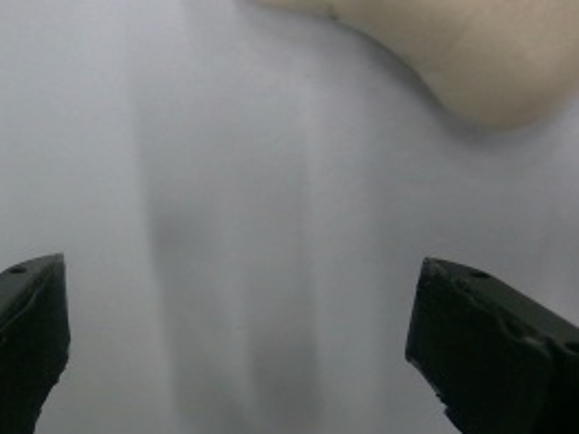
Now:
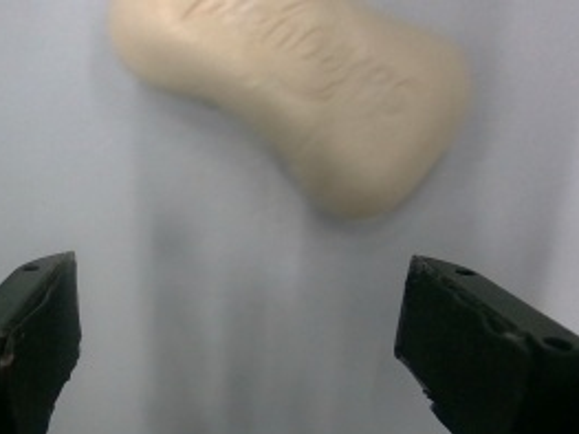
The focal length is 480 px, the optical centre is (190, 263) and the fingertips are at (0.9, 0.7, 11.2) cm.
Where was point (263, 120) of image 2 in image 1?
[404, 16]
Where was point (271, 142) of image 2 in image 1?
[405, 51]
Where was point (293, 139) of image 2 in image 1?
[445, 35]
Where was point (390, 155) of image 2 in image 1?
[573, 34]
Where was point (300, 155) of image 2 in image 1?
[449, 54]
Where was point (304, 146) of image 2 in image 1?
[458, 41]
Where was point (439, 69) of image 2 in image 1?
out of view
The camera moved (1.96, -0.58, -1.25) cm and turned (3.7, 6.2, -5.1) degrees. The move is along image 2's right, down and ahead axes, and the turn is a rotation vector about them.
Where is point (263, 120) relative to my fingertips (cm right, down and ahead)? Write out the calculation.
Match in image 1: (404, 16)
Lens distortion: small
With the camera's turn undone = (404, 16) rotated by (-3.7, -6.2, 5.1) degrees = (357, 79)
Parallax in x = 357 − 263 = 94 px
Pixels from centre = 357 − 190 = 167 px
Depth = (focal length × move right − pixels from centre × move ahead) ÷ parallax = (480 × 1.96 − 167 × (-1.25)) ÷ 94 = (940.8 − (-208.75)) ÷ 94 = 1149.55 ÷ 94 = 12.2 cm
Right of the camera = (x − centre x) × depth ÷ focal length = (263 − 190) × 12.2 ÷ 480 = 1.9 cm
Down from the camera = (y − centre y) × depth ÷ focal length = (120 − 263) × 12.2 ÷ 480 = -3.6 cm
From the fingertips = (right, down, depth) − fingertips = (1.9, -3.6, 12.2) − (0.9, 0.7, 11.2) = (1.0, -4.3, 1.0) cm
Would closing now pinch that exact spot? no
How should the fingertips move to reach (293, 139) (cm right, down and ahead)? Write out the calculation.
Match in image 1: (445, 35)
Lens distortion: small
With the camera's turn undone = (445, 35) rotated by (-3.7, -6.2, 5.1) degrees = (392, 101)
Parallax in x = 392 − 293 = 99 px
Pixels from centre = 392 − 190 = 202 px
Depth = (focal length × move right − pixels from centre × move ahead) ÷ parallax = (480 × 1.96 − 202 × (-1.25)) ÷ 99 = (940.8 − (-252.5)) ÷ 99 = 1193.3 ÷ 99 = 12.1 cm
Right of the camera = (x − centre x) × depth ÷ focal length = (293 − 190) × 12.1 ÷ 480 = 2.6 cm
Down from the camera = (y − centre y) × depth ÷ focal length = (139 − 263) × 12.1 ÷ 480 = -3.1 cm
From the fingertips = (right, down, depth) − fingertips = (2.6, -3.1, 12.1) − (0.9, 0.7, 11.2) = (1.7, -3.8, 0.9) cm
Would closing now pinch that exact spot? no
